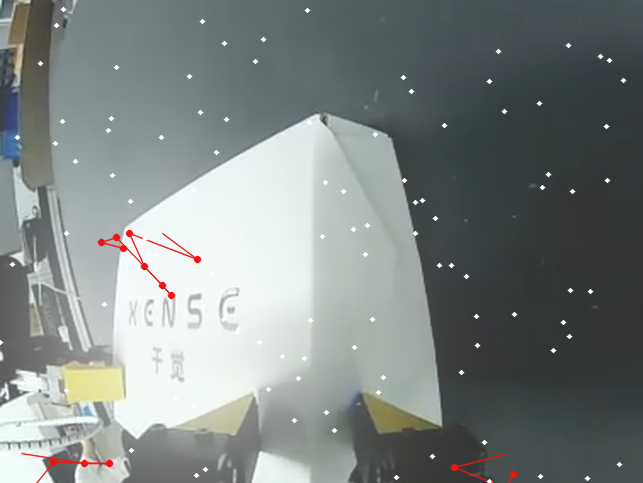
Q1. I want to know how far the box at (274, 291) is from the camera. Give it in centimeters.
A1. 10.8

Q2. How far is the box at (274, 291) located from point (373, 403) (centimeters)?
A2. 4.5

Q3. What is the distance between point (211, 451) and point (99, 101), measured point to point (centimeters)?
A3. 44.7

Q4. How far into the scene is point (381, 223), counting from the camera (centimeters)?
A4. 11.7

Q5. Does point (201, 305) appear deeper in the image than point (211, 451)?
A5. Yes.

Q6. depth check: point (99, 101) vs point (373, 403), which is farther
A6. point (99, 101)

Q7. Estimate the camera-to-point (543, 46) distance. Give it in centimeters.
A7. 9.4

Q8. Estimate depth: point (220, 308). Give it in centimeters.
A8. 12.6

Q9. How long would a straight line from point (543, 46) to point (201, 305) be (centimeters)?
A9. 16.2

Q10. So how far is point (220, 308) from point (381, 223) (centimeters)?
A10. 6.5

